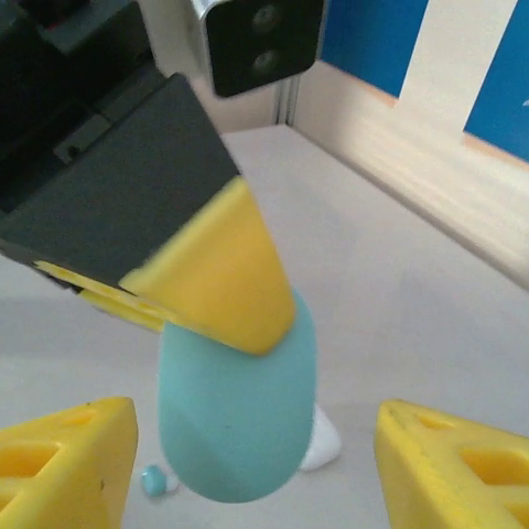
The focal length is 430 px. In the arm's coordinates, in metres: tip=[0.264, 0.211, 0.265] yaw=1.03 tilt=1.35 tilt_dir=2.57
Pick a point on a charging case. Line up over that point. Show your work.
Charging case: at (236, 423)
Spot straight below the gripper: (250, 449)
Error right in the image ≈ -0.003 m
Error up in the image ≈ 0.004 m
Image right, in the arm's axes = (cos(yaw), sin(yaw)) = (cos(1.03), sin(1.03)) = (0.515, 0.857)
Image up, in the arm's axes = (-sin(yaw), cos(yaw)) = (-0.857, 0.515)
Move = error right · image right + error up · image up = -0.003 · (0.515, 0.857) + 0.004 · (-0.857, 0.515) = (-0.005, -0.001) m
New position = tip + move = (0.264, 0.211) + (-0.005, -0.001) = (0.259, 0.210) m
Length of the move = √((-0.005)² + (-0.001)²) = 0.005 m
Lined up before the move (within 0.02 m)? 0.005 < 0.02, so yes
